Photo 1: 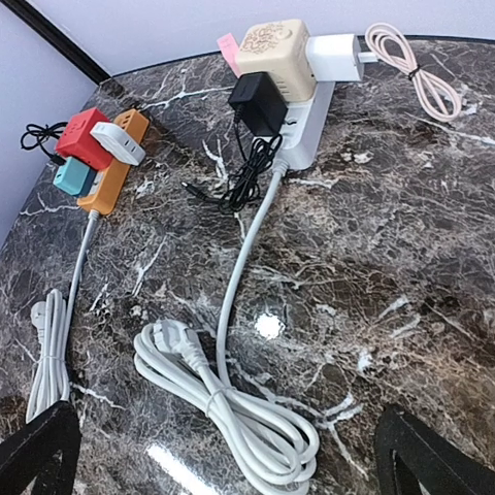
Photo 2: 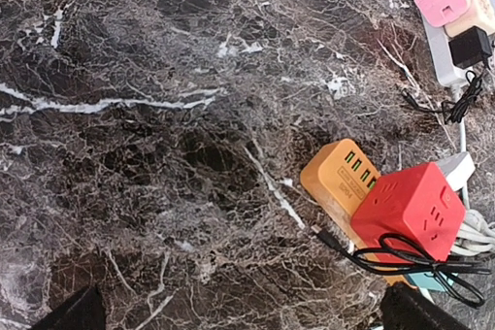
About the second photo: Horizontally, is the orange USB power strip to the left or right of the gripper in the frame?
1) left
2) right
2)
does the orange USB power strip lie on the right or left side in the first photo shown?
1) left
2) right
1)
